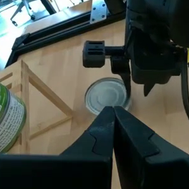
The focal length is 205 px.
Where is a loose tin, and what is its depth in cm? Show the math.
Pixel: (107, 96)
Edges: (84, 99), (125, 92)
Span in pixels = sqrt((125 - 84)^2 + (99 - 92)^2) = 42 px
True span: about 8.2 cm
Depth = focal length * true span / span in pixels = 205 * 8.2 / 42 = 40.0 cm
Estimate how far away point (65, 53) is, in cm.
57.2
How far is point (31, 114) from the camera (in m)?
0.49
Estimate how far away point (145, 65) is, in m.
0.23
